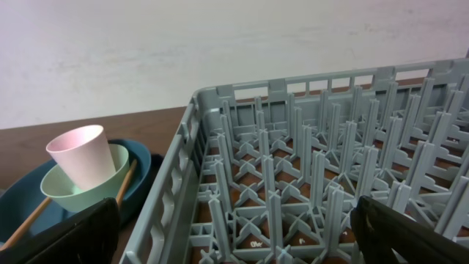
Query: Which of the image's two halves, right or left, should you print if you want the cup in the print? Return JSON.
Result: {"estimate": "left"}
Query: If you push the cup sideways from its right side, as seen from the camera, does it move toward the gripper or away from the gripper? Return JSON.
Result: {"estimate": "away from the gripper"}
